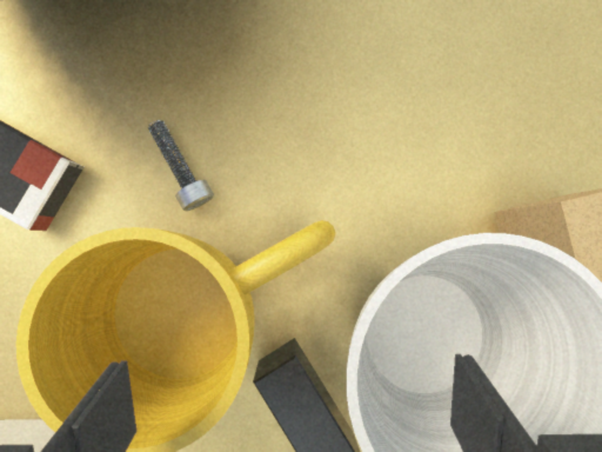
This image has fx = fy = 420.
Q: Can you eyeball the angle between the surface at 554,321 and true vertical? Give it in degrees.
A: About 13 degrees
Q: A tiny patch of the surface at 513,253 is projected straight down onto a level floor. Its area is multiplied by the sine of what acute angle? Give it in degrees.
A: About 10 degrees
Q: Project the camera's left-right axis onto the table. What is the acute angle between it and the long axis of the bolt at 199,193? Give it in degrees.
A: About 61 degrees
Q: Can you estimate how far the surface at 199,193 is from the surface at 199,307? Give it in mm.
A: About 51 mm
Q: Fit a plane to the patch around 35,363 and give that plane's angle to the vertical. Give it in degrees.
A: About 2 degrees
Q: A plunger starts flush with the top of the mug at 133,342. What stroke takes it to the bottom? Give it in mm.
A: About 55 mm
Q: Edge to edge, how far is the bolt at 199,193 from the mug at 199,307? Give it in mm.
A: About 12 mm
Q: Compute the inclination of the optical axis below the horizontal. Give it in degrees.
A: About 87 degrees
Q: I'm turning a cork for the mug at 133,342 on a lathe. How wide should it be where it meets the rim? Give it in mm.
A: About 65 mm
